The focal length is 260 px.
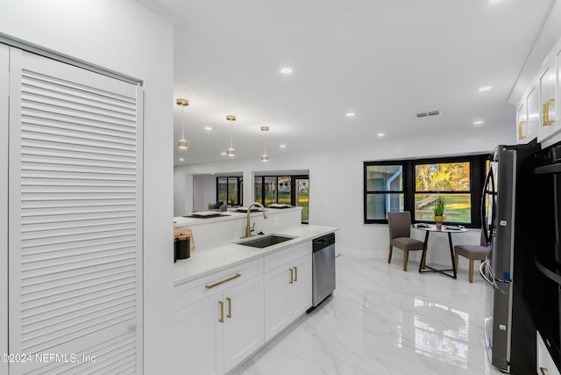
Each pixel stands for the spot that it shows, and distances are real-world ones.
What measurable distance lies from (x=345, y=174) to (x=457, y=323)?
3.51 metres

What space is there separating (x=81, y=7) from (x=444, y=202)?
18.6 feet

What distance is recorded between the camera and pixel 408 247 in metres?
4.43

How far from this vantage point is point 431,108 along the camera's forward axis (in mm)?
3164

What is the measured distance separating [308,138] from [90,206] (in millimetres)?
4164

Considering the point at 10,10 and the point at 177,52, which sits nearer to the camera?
the point at 10,10

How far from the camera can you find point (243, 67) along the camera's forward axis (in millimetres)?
2107

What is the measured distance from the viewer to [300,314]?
2773 mm

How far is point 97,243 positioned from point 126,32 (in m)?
1.04

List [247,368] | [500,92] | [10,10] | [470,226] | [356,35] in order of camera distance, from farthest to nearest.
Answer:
1. [470,226]
2. [500,92]
3. [247,368]
4. [356,35]
5. [10,10]

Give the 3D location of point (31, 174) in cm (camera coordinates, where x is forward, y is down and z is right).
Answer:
(101, -5, -97)

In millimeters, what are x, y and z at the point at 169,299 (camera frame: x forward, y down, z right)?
(1463, 631, -624)

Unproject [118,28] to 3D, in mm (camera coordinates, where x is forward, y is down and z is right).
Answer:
(1271, -776, -791)

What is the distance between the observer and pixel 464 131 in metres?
4.43

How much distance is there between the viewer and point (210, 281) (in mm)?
1795

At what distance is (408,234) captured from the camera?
4.91 m

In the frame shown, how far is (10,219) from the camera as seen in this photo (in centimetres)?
95

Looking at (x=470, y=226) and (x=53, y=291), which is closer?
(x=53, y=291)

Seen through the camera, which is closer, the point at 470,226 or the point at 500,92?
the point at 500,92

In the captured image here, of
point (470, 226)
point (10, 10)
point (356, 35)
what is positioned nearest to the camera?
point (10, 10)

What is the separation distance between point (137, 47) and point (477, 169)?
5423mm

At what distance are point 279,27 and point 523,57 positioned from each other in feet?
6.09

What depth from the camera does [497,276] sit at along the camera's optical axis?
6.61 feet
